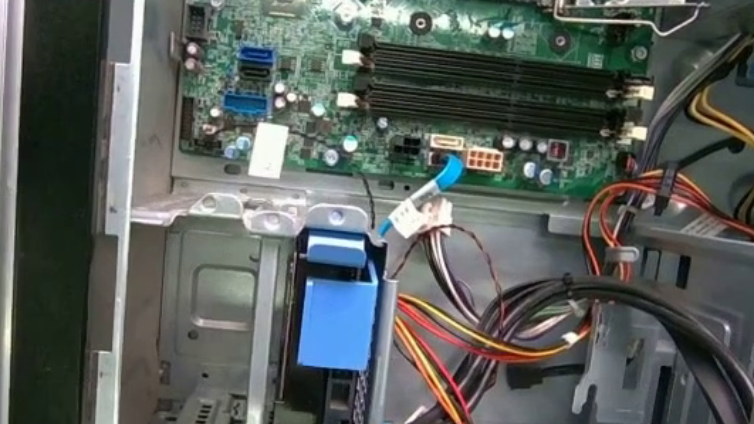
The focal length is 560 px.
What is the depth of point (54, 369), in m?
0.14
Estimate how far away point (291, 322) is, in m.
0.17
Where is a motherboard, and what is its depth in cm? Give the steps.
Location: (377, 23)
Edges: (186, 11), (649, 45)
Apparent size = √((649 − 186)² + (45 − 11)²) = 464 px
Actual size ≈ 24.2 cm
Depth = focal length × actual size / apparent size = 560 × 24.2 / 464 = 29.2 cm
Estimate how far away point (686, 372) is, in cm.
31.0
